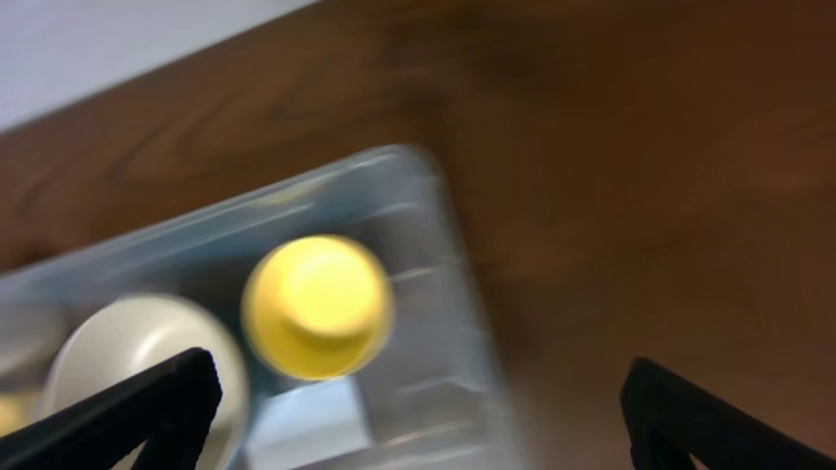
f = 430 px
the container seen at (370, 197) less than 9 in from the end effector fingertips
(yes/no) no
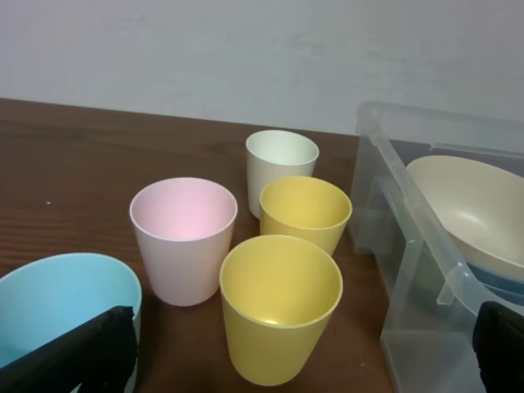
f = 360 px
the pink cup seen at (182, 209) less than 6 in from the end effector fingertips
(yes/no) no
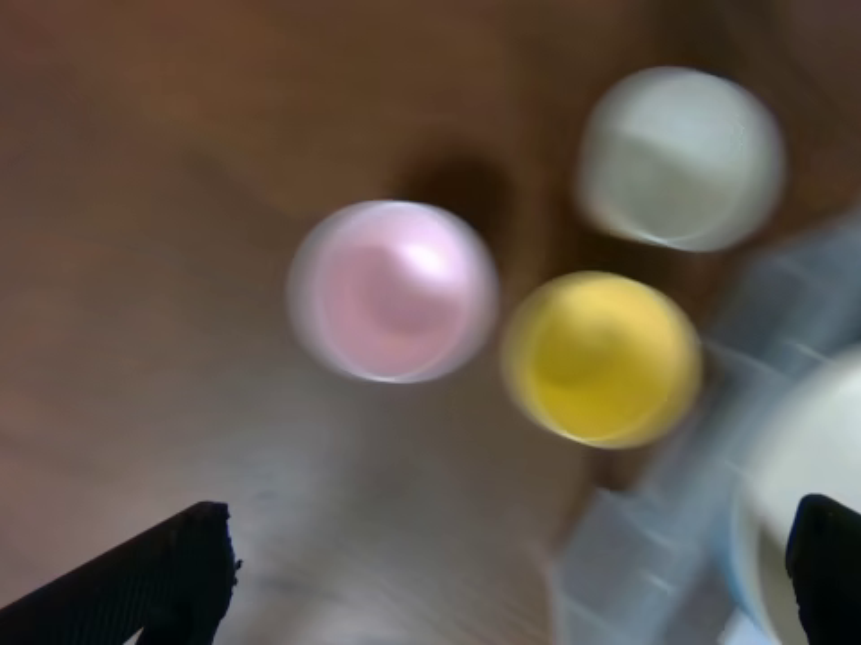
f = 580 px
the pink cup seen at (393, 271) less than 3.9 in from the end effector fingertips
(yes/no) no
